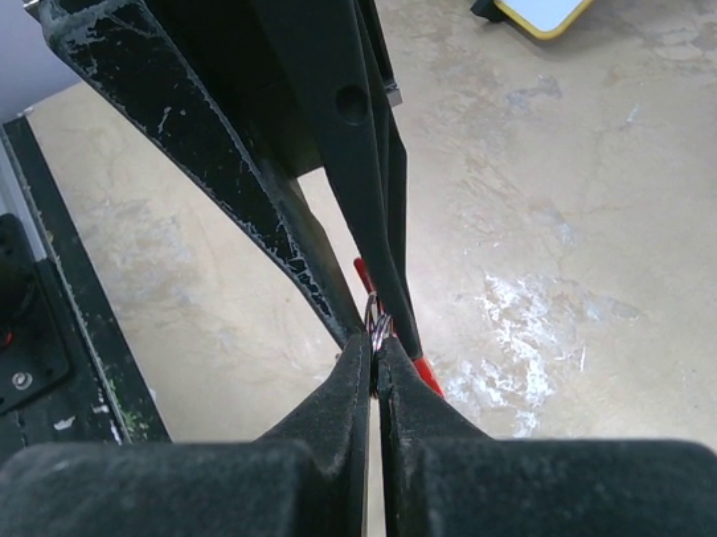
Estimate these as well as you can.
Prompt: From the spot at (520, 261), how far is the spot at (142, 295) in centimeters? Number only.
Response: 31.8

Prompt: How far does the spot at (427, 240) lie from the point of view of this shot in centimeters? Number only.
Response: 43.8

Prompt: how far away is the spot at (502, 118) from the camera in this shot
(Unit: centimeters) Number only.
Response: 50.0

